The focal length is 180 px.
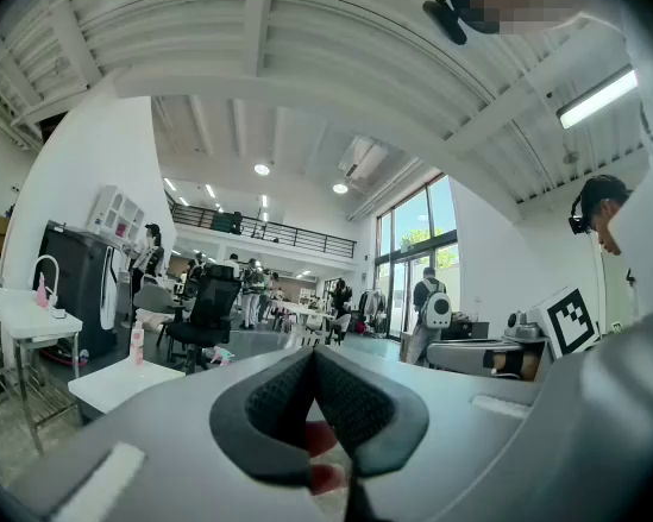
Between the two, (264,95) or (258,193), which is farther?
(258,193)

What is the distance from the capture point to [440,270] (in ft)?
12.817

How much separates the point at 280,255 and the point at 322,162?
3.789 m

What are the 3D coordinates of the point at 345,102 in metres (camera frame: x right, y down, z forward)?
(0.163, -1.201, 1.093)

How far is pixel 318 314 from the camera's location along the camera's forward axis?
2.551 metres

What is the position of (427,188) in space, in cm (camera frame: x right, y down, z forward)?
(283.5, -199.9, 446.5)

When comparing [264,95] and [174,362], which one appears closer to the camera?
[264,95]

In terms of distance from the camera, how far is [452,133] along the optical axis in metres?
1.334

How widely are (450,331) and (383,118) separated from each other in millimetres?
2629

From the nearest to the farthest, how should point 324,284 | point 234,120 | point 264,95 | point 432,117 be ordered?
point 264,95
point 432,117
point 234,120
point 324,284

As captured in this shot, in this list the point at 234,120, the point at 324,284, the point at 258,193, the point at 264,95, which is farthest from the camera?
the point at 324,284

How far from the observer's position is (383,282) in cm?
595.8

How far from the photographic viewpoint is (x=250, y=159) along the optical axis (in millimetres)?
6233

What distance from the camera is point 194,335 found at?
4.054 ft

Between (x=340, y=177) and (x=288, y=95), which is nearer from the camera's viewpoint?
(x=288, y=95)

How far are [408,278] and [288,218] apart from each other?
479.2 centimetres

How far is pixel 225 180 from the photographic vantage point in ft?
19.635

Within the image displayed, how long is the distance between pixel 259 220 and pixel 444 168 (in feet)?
20.880

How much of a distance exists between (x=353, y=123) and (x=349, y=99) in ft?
0.645

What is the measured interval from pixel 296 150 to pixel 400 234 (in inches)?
182.37

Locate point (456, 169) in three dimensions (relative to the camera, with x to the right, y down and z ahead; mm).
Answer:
(1351, -932, 1520)

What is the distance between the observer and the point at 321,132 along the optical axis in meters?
4.793

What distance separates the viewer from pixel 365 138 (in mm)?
4238
